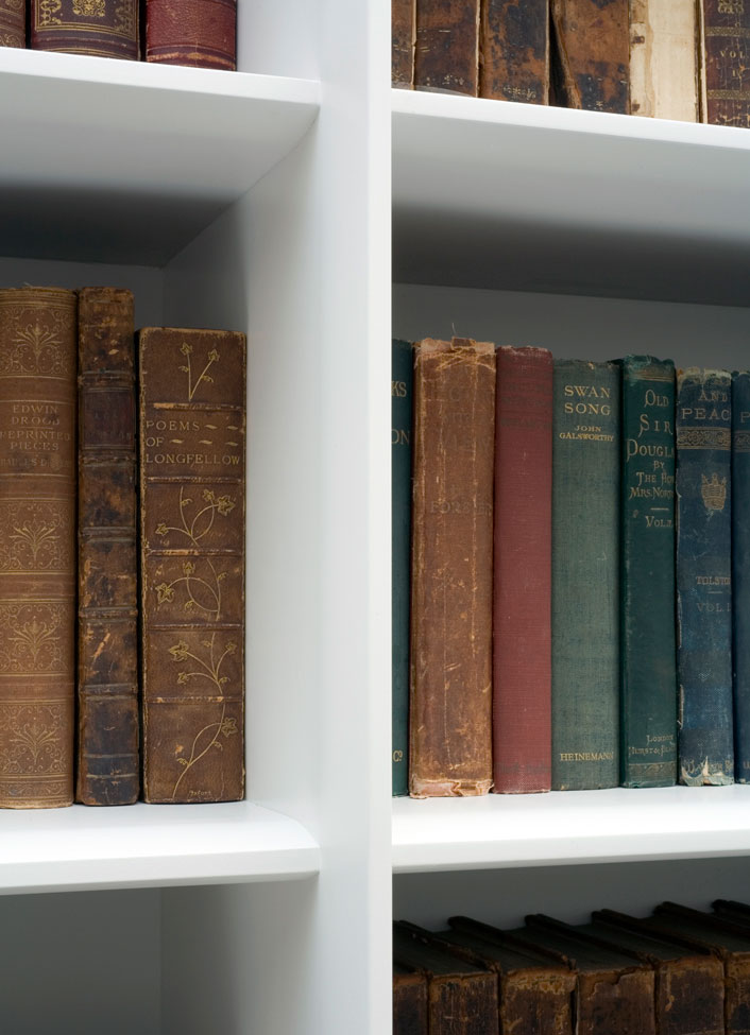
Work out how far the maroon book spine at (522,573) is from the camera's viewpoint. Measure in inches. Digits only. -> 31.9
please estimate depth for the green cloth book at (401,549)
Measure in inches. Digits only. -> 31.5
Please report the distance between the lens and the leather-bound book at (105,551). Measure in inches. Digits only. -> 31.5
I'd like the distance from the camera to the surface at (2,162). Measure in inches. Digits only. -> 30.7
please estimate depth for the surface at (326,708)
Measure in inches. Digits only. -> 28.7
